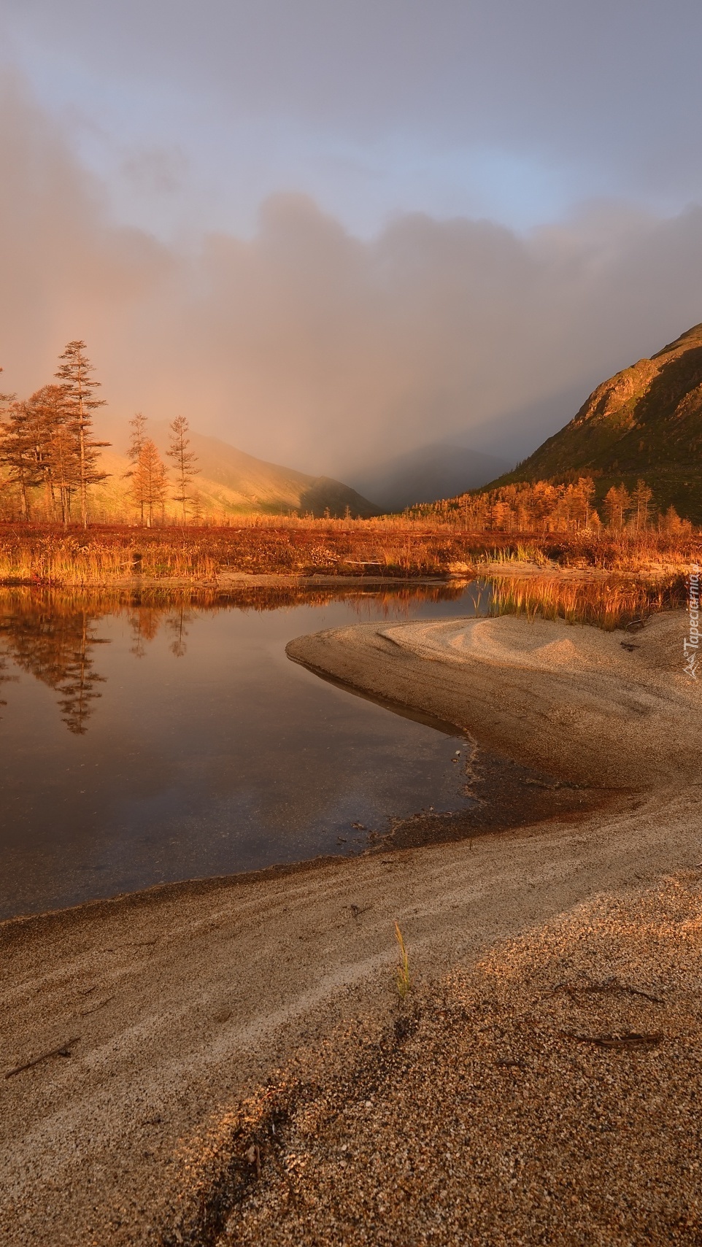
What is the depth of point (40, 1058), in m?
2.66
